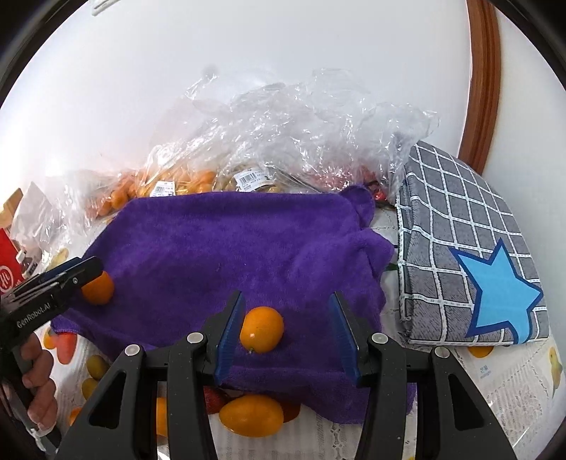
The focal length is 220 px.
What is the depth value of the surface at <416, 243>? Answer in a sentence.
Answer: The camera sees the surface at <416, 243> at a depth of 20.3 cm.
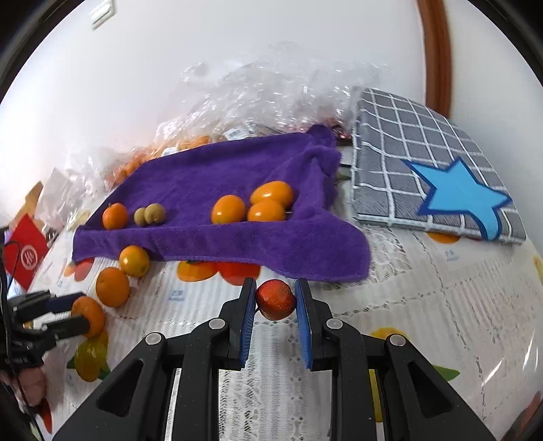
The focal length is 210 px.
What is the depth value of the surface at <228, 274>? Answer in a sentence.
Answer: The camera sees the surface at <228, 274> at a depth of 17.3 cm.
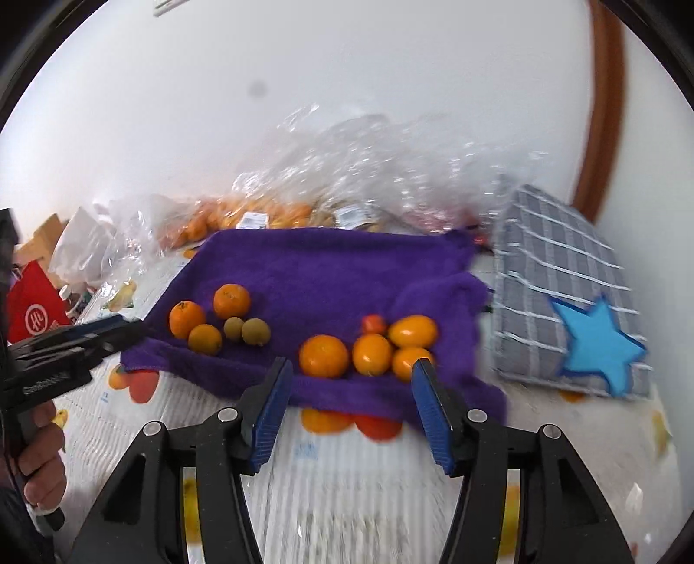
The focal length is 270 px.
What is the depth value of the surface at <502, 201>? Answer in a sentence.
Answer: The camera sees the surface at <502, 201> at a depth of 28.1 cm.
